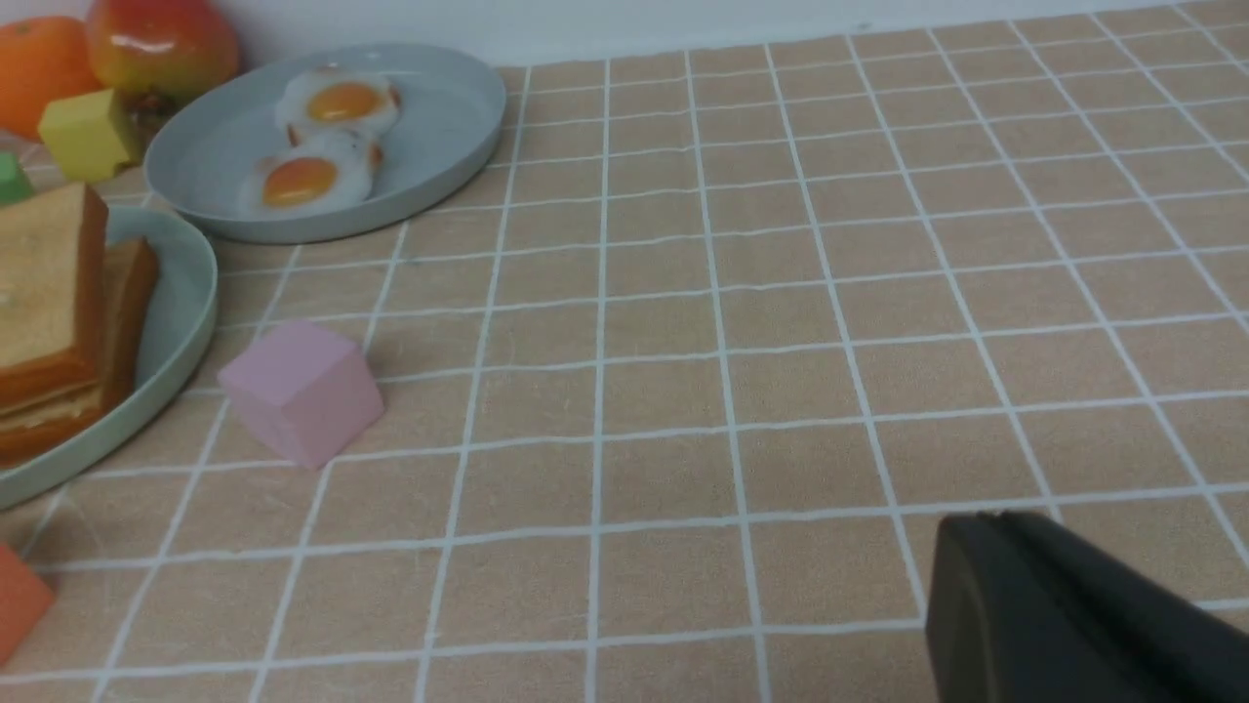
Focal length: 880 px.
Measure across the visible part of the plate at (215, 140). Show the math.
Real span ≈ 18.1 cm
Edges: (151, 189), (505, 103)
Span in the image = √((505 - 151)² + (189 - 103)²) = 364 px
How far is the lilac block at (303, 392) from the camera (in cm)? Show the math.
Real span ≈ 5.1 cm
Edges: (252, 433), (359, 348)
Span in the image = √((359 - 252)² + (433 - 348)²) = 137 px
Depth = focal length × real span / span in the image = 880 × 5.1 / 137 = 32.8 cm
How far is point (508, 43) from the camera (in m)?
0.547
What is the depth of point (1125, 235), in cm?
37.0
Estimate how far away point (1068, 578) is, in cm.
9.3
